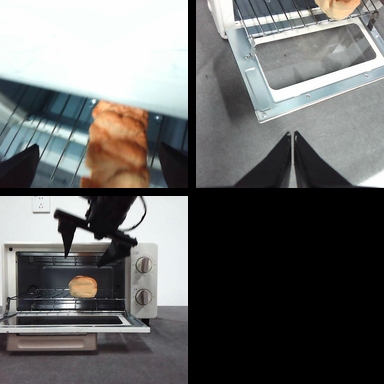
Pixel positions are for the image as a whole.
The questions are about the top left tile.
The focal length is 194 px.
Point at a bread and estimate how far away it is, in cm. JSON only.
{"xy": [117, 159], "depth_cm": 14.9}
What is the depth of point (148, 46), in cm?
9.1
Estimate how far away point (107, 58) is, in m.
0.095
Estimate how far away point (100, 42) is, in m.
0.101
